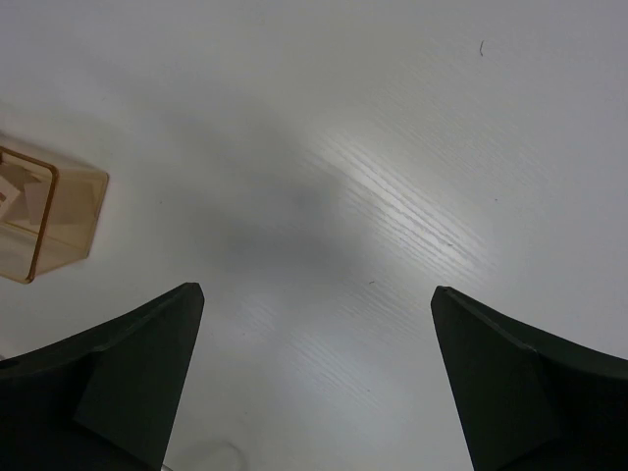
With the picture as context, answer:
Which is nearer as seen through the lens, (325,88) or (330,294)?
(325,88)

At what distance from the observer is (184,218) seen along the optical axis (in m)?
0.30

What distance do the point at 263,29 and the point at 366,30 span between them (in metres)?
0.07

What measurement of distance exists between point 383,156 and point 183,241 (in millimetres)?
169

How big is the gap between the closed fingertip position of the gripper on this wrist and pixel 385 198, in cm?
16.5

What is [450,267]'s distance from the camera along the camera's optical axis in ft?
0.99

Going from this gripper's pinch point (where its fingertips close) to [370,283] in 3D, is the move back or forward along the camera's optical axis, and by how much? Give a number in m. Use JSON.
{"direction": "forward", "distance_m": 0.157}

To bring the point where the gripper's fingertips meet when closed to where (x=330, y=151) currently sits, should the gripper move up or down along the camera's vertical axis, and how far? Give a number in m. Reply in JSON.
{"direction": "up", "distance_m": 0.088}

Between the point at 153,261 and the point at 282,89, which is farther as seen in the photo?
the point at 153,261

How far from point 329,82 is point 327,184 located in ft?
0.25

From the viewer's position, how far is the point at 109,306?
12.38 inches

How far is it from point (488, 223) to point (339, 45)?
17.4 centimetres

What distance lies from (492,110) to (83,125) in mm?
309

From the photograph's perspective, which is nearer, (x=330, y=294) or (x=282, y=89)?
(x=282, y=89)

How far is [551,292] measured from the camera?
0.30 m

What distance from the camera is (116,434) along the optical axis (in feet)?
0.29

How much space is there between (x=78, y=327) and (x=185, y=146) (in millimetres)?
176

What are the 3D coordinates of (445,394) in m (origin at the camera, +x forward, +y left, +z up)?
(0.319, -0.104, -0.129)

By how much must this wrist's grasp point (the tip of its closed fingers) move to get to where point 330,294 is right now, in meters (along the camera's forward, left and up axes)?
(0.159, -0.010, -0.022)

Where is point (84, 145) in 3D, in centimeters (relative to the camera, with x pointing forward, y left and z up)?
(29.5, 18.3, 7.3)

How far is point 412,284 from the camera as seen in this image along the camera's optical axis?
305 mm

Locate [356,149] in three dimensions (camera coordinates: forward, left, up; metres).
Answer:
(0.291, -0.027, 0.068)

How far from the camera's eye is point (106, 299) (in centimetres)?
31.4

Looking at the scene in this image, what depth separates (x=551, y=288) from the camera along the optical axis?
0.994ft

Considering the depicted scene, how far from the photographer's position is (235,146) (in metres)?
0.29
